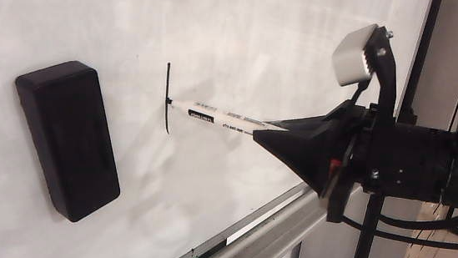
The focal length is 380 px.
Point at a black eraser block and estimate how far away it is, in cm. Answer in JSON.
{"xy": [61, 99], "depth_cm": 26.9}
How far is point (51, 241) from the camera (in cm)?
33.8
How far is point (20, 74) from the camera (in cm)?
26.7
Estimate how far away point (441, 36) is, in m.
0.977
